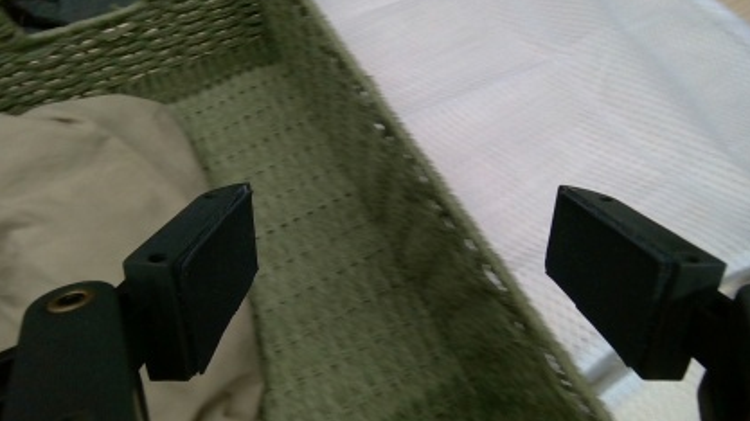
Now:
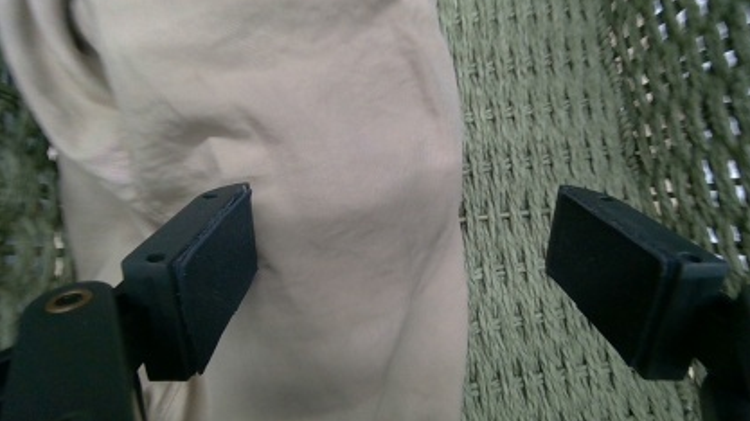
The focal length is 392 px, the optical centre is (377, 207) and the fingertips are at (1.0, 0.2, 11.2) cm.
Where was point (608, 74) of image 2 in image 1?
[315, 125]
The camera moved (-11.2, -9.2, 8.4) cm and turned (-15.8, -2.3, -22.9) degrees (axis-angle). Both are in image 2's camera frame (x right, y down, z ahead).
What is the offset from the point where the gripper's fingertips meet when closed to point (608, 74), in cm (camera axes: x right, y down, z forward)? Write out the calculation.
Same point in image 1: (315, 125)
Lens distortion: small
Corrected for the turn = (315, 125) rotated by (15.8, 2.3, 22.9) degrees = (388, -12)
Parallax in x = 388 − 608 = -220 px
Pixels from centre = 388 − 377 = 11 px
Depth = (focal length × move right − pixels from centre × move ahead) / parallax = (392 × (-11.2) − 11 × 8.4) / (-220) = (-4390.4 − 92.4) / (-220) = -4482.8 / (-220) = 20.4 cm
Right of the camera = (x − centre x) × depth / focal length = (608 − 377) × 20.4 / 392 = 12.0 cm
Down from the camera = (y − centre y) × depth / focal length = (74 − 207) × 20.4 / 392 = -6.9 cm
Offset = (right, down, depth) − fingertips = (12.0, -6.9, 20.4) − (1.0, 0.2, 11.2) = (11.0, -7.1, 9.2) cm
Would closing now pinch that exact spot? no
